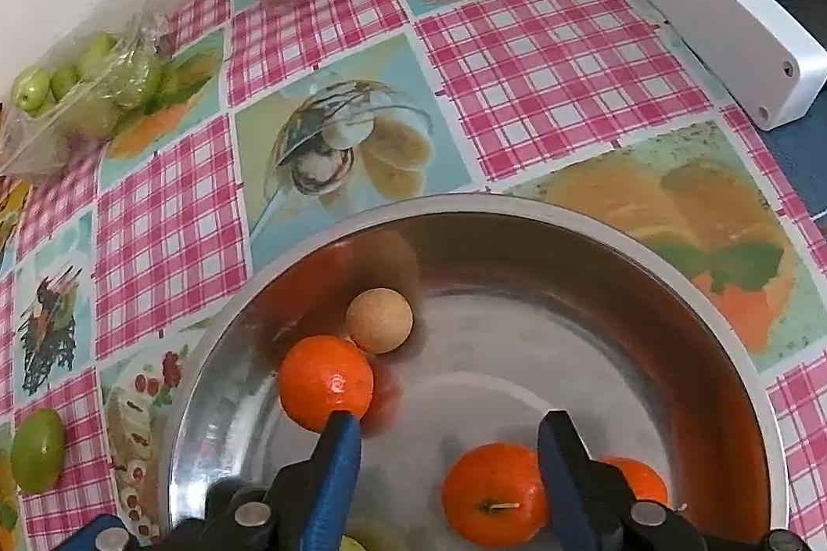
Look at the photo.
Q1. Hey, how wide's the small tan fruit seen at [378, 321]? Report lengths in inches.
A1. 1.0 in wide.

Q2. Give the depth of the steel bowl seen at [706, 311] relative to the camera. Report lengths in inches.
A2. Maybe 5.5 in.

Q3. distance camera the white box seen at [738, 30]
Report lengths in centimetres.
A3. The depth is 16.8 cm.

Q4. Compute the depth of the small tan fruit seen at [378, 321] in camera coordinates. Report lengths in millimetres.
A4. Approximately 177 mm.

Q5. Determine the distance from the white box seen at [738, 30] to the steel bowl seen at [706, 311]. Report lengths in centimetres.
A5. Approximately 14.3 cm.

